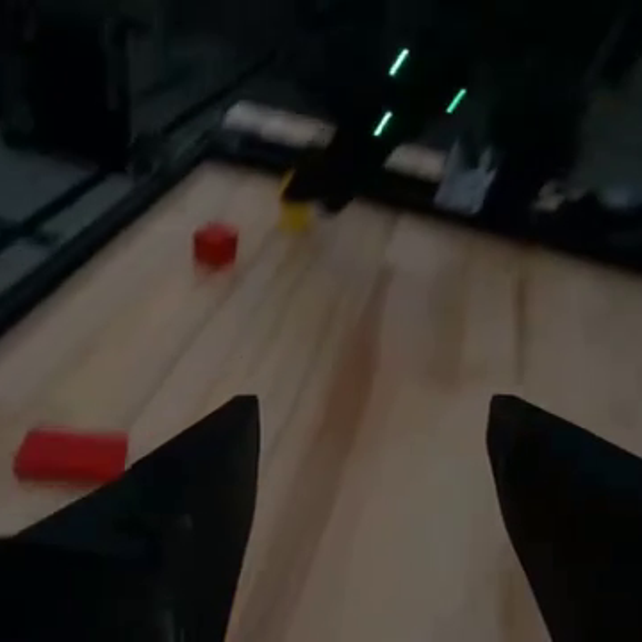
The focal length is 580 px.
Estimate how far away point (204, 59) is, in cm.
335.5
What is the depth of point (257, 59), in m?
3.461
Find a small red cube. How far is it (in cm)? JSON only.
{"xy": [214, 238], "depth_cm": 52.6}
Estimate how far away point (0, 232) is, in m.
1.893
